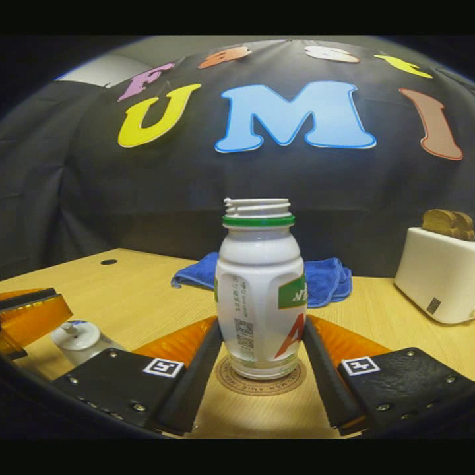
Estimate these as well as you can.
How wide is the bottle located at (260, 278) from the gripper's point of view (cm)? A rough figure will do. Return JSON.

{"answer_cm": 5}

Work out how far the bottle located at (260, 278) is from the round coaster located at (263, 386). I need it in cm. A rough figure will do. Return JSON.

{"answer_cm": 13}

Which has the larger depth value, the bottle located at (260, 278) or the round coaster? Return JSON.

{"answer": "round coaster"}

